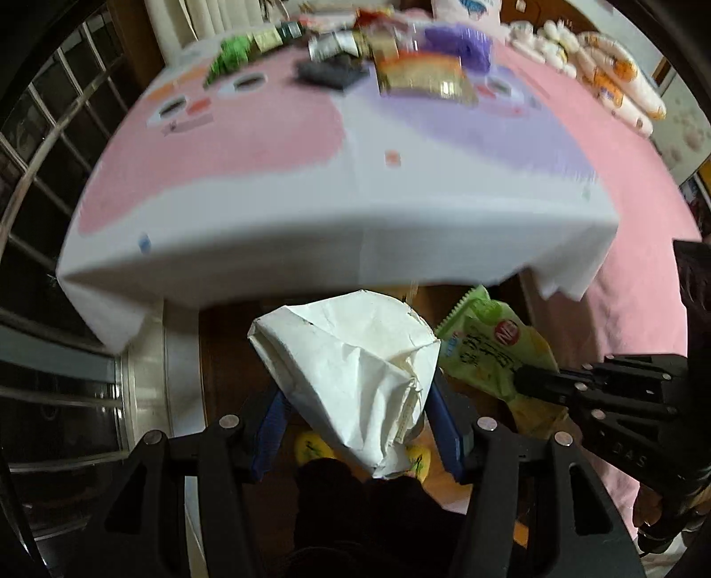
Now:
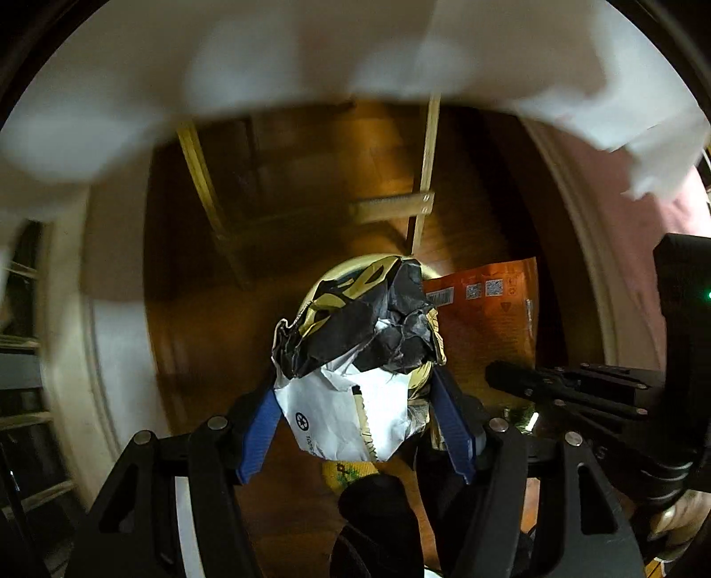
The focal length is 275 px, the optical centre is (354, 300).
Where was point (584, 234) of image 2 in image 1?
[535, 315]
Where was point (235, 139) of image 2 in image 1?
hidden
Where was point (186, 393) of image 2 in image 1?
[222, 408]
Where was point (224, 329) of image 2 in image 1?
[258, 365]
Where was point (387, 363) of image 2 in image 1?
moved
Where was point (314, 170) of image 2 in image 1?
hidden
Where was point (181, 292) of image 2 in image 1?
[228, 333]
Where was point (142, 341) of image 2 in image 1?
[196, 365]
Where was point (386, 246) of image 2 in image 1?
hidden
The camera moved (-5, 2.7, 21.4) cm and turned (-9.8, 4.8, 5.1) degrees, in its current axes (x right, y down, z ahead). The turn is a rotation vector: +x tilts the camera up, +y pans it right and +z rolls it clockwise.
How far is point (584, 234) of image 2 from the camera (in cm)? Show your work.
Match in image 1: (535, 315)
Lens distortion: too large to triangulate
Depth ≈ 37.3 cm
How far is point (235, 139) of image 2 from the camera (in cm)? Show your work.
Match in image 1: hidden, so can't triangulate
Depth ≈ 63.7 cm
